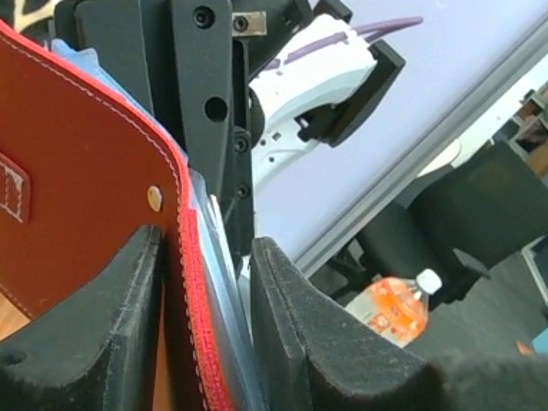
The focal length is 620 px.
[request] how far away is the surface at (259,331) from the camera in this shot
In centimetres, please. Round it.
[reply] 11cm or so.
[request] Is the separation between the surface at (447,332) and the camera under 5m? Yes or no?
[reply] yes
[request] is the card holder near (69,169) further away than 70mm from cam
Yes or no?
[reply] yes
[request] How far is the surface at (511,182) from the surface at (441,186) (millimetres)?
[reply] Looks like 302mm.
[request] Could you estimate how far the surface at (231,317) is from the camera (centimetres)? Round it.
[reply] About 12cm.
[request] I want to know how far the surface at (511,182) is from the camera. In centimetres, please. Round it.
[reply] 277cm.
